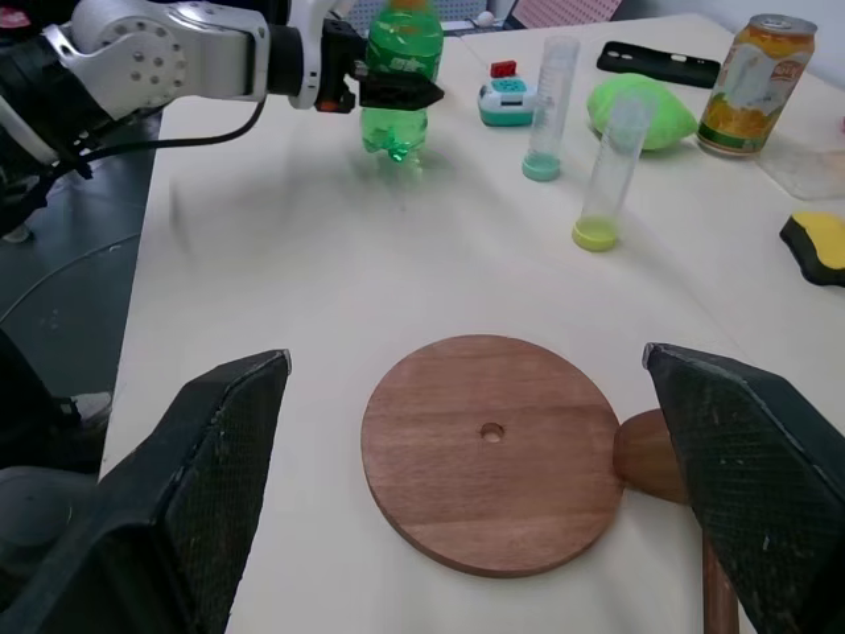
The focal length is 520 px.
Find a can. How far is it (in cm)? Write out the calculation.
Position in the image: (746, 82)
Opposite edges: (722, 67), (787, 100)
Apparent size = √((787 - 722)² + (100 - 67)²) = 73 px
Real size ≈ 6.4 cm
Depth = focal length · real size / apparent size = 520 · 6.4 / 73 = 45.6 cm
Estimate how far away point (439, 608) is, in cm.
23.1
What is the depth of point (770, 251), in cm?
41.2
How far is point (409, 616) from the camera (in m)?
0.23
